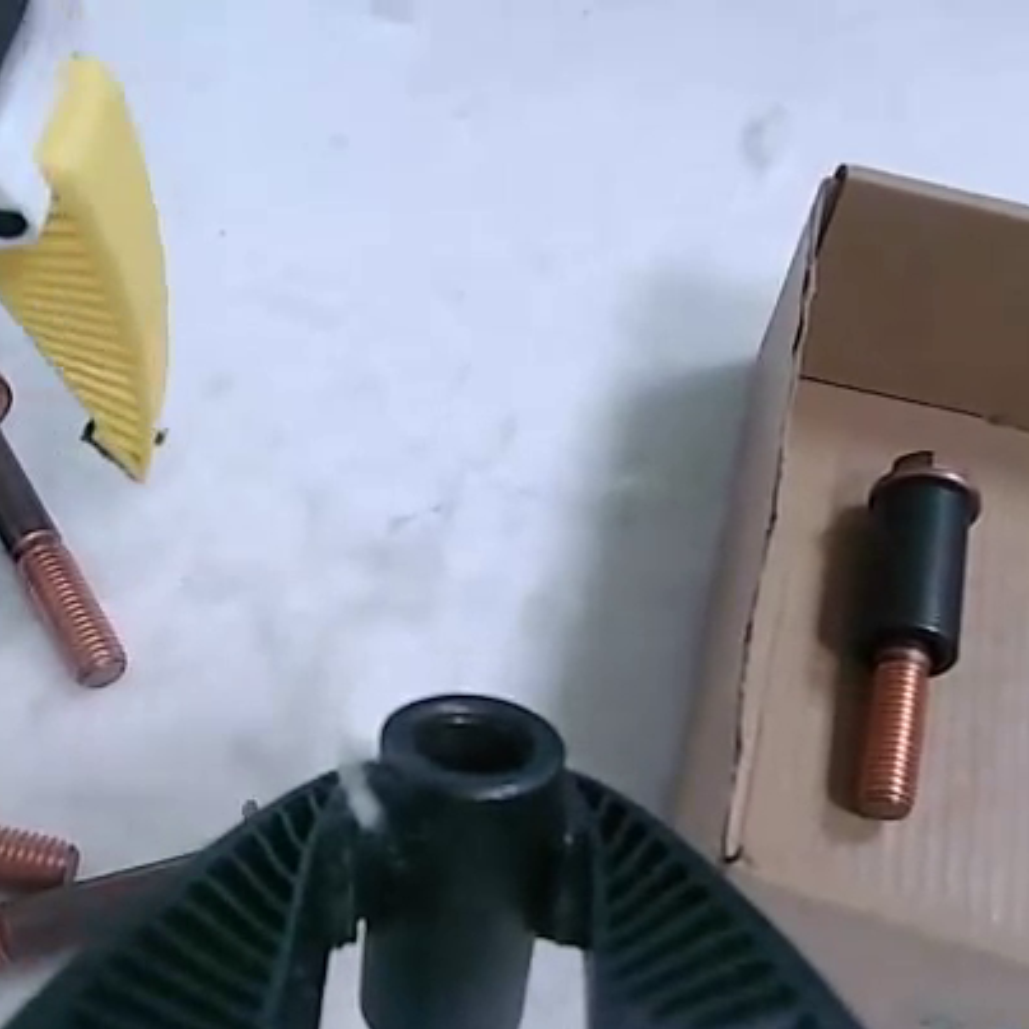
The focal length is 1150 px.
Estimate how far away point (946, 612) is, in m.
0.205
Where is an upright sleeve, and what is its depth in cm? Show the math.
Position in the image: (449, 979)
Endpoints: (360, 877), (559, 882)
Span in pixels = sqrt((559 - 360)**2 + (882 - 877)**2) = 199 px
True span ~ 2.1 cm
Depth = focal length * true span / span in pixels = 1150 * 2.1 / 199 = 12.1 cm
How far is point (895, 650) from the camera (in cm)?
20.5
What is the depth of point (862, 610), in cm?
21.2
